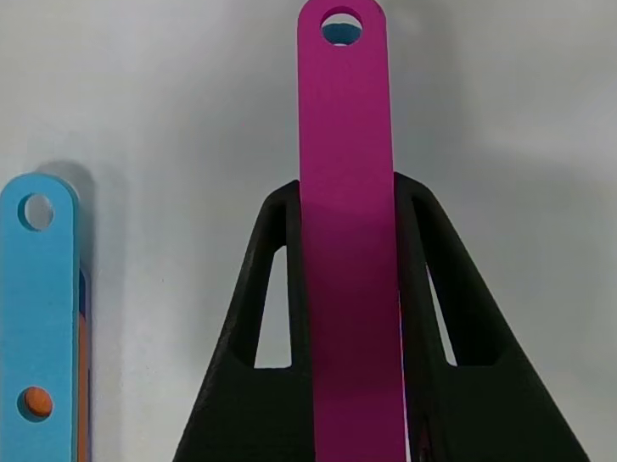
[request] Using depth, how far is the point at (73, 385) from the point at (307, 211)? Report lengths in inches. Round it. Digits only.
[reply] 3
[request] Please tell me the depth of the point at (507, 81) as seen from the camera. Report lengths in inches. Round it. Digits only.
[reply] 6
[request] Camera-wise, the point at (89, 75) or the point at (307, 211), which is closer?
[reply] point at (307, 211)
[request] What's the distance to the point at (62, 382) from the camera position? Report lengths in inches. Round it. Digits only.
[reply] 6
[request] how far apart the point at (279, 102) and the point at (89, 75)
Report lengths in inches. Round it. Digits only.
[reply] 2
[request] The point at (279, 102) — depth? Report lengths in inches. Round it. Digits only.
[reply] 6
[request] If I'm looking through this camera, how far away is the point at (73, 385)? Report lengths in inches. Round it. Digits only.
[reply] 6
